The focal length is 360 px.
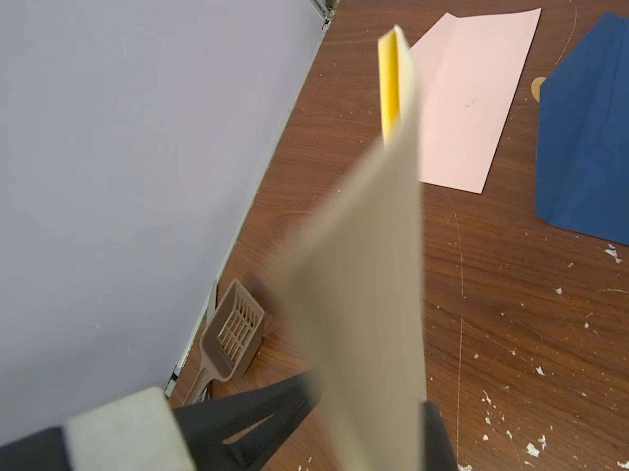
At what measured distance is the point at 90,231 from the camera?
53.4 cm

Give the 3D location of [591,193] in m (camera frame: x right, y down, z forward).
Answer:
(0.271, -0.038, 0.298)

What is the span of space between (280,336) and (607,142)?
0.44m

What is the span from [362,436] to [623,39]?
17.86 inches

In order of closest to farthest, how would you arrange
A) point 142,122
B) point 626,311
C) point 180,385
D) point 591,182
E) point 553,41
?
point 626,311, point 591,182, point 553,41, point 142,122, point 180,385

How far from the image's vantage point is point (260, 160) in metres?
0.66

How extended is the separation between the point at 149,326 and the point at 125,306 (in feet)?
0.16

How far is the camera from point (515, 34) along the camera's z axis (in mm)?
394

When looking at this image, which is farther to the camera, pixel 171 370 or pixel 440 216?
pixel 171 370

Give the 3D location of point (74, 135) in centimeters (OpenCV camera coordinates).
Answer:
(-27.9, -11.5, 50.1)

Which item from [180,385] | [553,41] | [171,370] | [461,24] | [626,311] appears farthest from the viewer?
[171,370]

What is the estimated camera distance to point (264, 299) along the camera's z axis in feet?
1.74

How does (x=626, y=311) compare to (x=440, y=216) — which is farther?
(x=440, y=216)

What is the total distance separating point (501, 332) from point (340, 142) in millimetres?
348

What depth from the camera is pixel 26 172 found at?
0.48m

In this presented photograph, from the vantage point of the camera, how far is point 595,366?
0.26 meters

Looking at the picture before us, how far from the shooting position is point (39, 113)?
47.8 cm

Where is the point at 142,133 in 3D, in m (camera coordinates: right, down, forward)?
(-0.224, -0.131, 0.544)

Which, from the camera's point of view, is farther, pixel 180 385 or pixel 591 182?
pixel 180 385

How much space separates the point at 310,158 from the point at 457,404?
0.40 m

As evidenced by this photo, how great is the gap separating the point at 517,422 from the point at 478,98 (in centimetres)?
33.5

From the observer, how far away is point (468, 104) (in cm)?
40.9

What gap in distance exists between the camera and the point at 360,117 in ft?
1.76
